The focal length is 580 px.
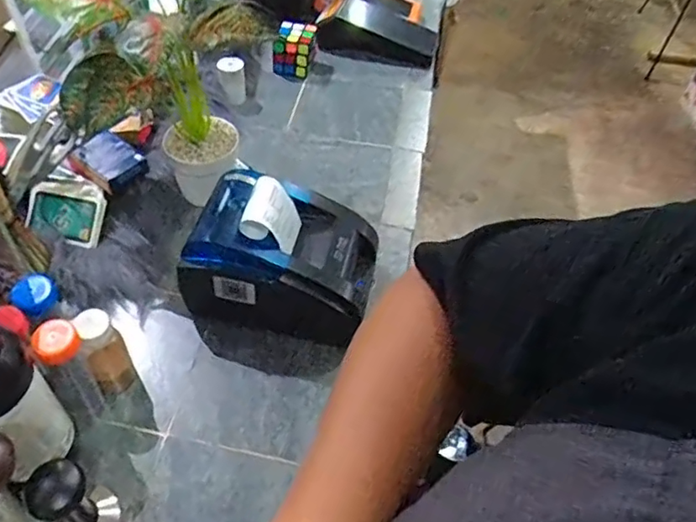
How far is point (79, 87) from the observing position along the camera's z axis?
0.54 meters

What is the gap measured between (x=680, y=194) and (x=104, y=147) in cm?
219.0

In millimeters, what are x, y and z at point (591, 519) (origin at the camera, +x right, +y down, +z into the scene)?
(82, 88, 210)

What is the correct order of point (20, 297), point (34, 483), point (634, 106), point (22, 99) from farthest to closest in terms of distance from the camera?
1. point (634, 106)
2. point (22, 99)
3. point (20, 297)
4. point (34, 483)

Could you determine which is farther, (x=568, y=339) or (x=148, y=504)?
(x=148, y=504)

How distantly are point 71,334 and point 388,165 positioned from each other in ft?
1.50

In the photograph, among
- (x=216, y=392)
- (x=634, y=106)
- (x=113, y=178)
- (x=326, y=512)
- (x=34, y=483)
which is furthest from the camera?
(x=634, y=106)

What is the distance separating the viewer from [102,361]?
49.6 centimetres

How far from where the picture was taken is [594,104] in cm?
245.0

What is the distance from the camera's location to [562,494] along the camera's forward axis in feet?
0.73

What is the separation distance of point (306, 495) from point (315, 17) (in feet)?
2.78

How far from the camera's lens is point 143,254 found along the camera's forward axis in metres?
0.61

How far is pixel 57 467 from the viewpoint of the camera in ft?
1.27

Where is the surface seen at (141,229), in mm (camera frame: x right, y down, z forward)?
(-235, -36, 630)

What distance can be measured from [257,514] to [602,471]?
1.054 ft

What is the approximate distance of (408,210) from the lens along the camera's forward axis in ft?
2.29

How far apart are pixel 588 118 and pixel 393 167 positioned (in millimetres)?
1917

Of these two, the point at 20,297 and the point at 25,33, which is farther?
the point at 25,33

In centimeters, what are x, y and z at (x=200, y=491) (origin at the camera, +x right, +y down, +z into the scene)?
(-12.3, 19.1, 46.7)

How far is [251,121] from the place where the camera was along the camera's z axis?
78.4 centimetres

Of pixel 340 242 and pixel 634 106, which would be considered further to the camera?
pixel 634 106

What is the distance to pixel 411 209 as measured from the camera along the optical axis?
70.0 cm

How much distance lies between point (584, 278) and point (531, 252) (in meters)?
0.03
